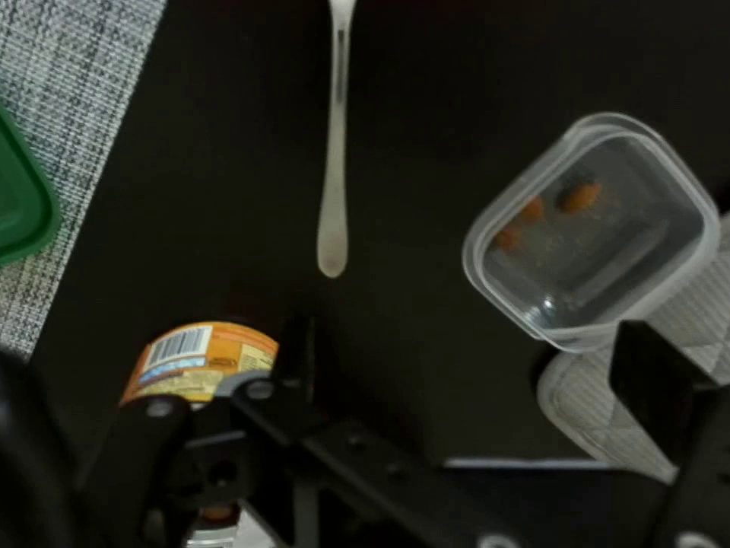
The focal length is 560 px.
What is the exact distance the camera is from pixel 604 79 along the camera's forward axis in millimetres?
230

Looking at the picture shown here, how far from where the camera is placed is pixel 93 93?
21.4 centimetres

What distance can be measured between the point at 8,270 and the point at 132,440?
0.191 metres

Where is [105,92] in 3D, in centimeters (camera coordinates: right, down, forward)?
(-10.0, -7.0, 21.4)

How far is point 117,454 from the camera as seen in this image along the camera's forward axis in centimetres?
9.4

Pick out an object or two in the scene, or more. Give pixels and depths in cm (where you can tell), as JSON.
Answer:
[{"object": "square clear plastic container", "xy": [633, 243]}, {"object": "silver metal spoon", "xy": [334, 176], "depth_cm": 23.8}, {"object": "black tabletop", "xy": [419, 190], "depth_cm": 24.6}]

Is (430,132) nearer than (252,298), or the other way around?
(430,132)

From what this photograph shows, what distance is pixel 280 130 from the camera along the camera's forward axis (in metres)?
0.228

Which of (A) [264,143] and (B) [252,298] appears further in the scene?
(B) [252,298]

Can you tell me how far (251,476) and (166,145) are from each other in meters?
0.156

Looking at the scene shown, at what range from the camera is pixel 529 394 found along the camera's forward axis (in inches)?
12.16

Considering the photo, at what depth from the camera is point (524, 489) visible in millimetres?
89

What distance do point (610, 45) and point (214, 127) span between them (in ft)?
0.529

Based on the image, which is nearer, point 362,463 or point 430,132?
point 362,463

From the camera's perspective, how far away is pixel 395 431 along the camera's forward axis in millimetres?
314

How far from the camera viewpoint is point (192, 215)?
9.50 inches

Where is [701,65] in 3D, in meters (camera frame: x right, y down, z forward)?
(0.137, -0.085, 0.231)

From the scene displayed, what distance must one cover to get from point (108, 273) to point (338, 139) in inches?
4.75
